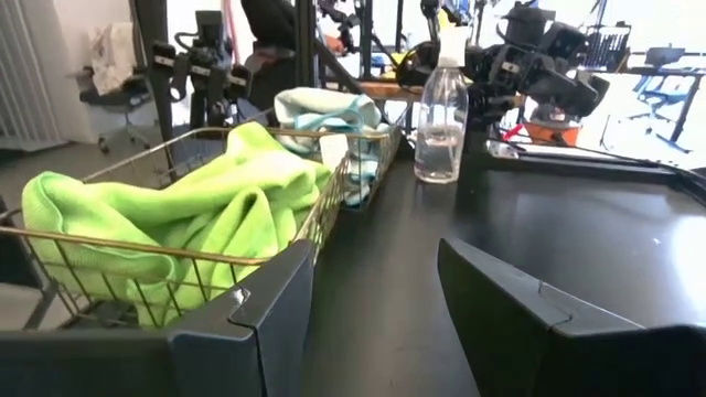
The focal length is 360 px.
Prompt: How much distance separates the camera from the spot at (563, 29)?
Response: 51.8 cm.

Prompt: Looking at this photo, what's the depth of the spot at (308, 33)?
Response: 71.9 cm.

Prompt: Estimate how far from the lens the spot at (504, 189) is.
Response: 62.6 cm.

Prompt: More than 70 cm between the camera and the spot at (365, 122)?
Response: No.

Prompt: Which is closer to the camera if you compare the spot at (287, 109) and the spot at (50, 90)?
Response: The spot at (287, 109).

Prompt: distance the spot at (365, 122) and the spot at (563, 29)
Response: 31.8 cm.

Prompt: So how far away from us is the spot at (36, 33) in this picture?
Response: 350.4 cm.

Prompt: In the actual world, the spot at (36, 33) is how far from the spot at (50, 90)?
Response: 54.2 cm.

